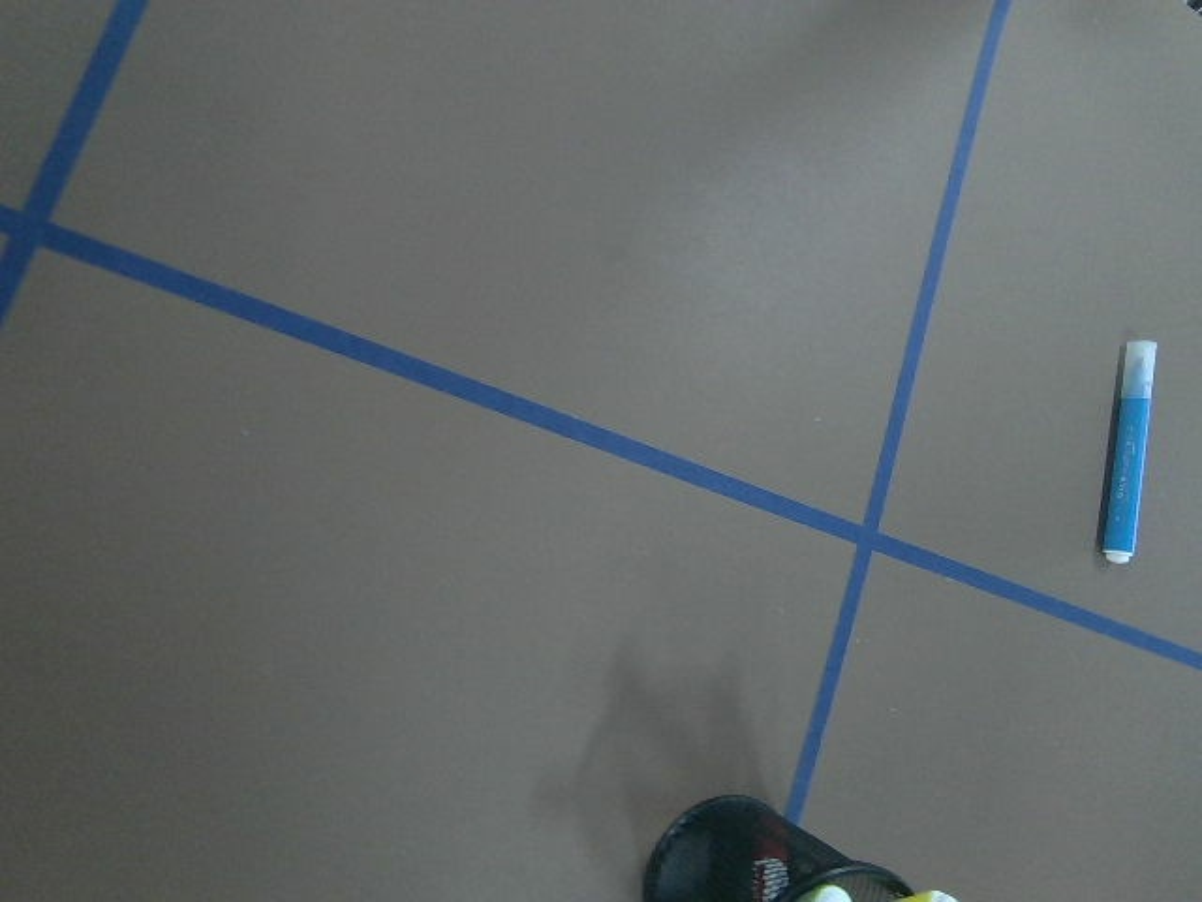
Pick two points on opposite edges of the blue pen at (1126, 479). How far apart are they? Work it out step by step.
Real span ≈ 13.5 cm
Edges: (1117, 563), (1142, 341)
Apparent span = √((1142 − 1117)² + (563 − 341)²) = 223 px
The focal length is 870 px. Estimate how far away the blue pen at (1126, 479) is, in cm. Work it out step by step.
Distance from the camera = focal length × real span ÷ apparent span = 870 × 13.5 ÷ 223 = 52.7 cm
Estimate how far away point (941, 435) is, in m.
0.475
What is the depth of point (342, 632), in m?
0.363
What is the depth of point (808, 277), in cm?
45.0
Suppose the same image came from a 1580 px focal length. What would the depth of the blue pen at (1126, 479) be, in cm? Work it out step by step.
Distance from the camera = focal length × real span ÷ apparent span = 1580 × 13.5 ÷ 223 = 95.7 cm
